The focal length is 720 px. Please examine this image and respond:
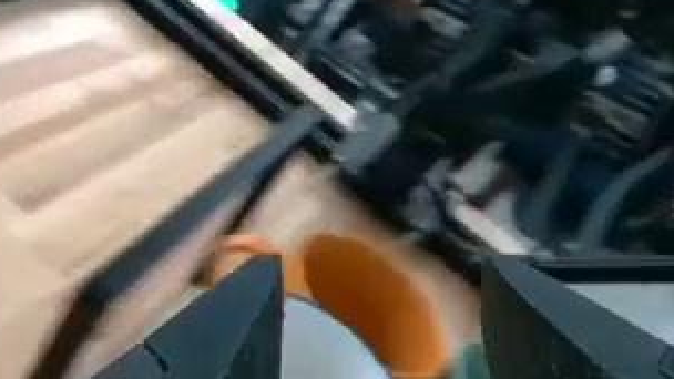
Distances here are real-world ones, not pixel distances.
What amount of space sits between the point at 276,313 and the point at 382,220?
653 millimetres

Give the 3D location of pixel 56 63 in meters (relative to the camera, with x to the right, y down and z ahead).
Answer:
(-0.236, -0.107, 0.596)

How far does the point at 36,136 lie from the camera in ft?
1.676

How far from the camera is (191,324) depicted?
3.15 inches

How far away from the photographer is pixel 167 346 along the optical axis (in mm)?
74

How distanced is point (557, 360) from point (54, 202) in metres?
0.446

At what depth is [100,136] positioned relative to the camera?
0.557m

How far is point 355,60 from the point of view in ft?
9.835

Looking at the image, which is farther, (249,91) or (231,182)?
(249,91)

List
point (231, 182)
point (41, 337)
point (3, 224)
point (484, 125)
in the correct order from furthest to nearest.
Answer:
1. point (484, 125)
2. point (3, 224)
3. point (41, 337)
4. point (231, 182)

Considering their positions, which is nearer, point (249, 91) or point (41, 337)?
point (41, 337)

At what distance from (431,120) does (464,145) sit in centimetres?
4.1

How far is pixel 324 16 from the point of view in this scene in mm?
2877

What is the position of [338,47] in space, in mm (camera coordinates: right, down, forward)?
(4, -595, 2990)

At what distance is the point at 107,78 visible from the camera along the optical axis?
62.7 cm

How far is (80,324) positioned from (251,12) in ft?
5.877

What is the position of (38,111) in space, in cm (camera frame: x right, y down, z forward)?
(-22.4, -5.9, 53.4)

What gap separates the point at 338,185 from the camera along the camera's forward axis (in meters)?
0.741

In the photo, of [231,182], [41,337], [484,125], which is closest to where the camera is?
[231,182]

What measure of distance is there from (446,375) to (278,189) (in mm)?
346

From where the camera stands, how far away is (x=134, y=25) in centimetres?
73.0

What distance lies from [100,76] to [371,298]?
363 mm

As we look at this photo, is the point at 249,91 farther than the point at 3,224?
Yes
